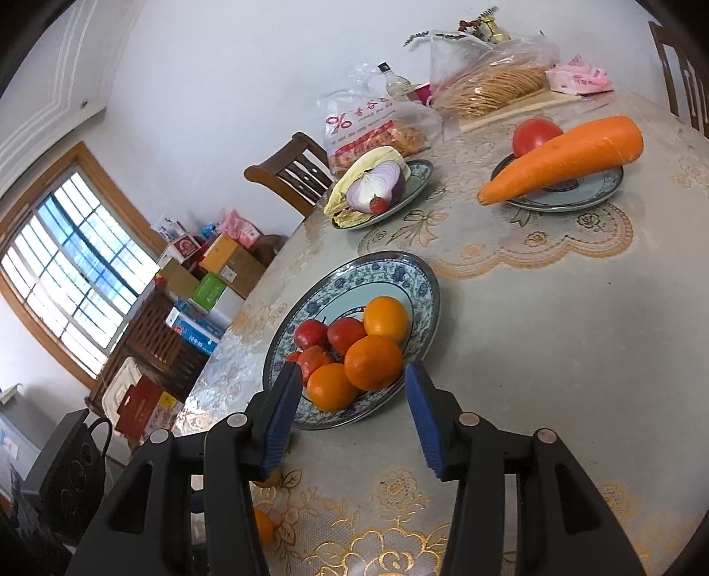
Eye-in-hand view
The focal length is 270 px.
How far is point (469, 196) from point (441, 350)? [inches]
8 inches.
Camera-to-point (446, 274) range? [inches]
9 inches.
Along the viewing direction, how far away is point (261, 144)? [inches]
49 inches.
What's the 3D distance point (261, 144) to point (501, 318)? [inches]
59 inches.
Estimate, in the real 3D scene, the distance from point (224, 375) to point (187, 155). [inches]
69 inches.
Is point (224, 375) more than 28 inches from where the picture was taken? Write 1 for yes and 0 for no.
0
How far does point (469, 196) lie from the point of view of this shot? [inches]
11 inches.
